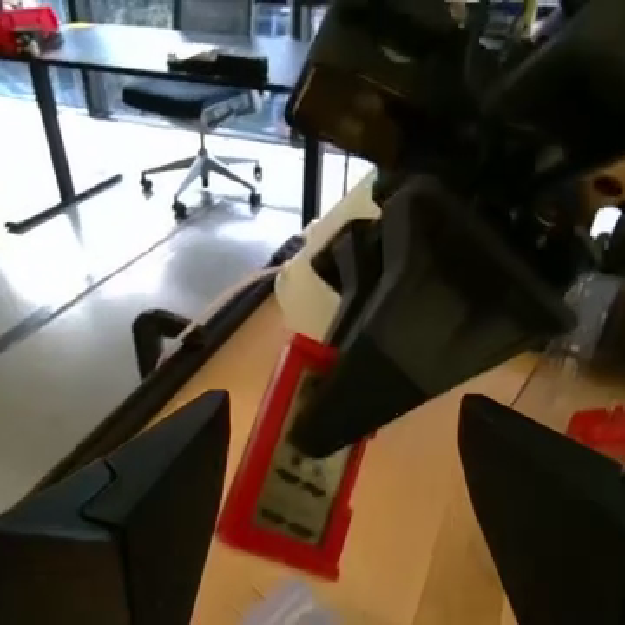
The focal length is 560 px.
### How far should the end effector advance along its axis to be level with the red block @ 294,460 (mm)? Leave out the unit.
36

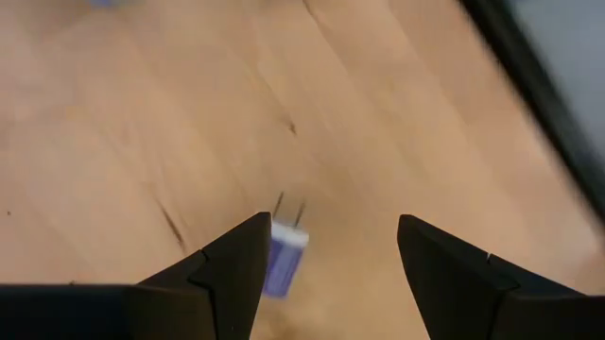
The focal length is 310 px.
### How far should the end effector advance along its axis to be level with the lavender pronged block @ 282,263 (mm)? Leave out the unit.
30

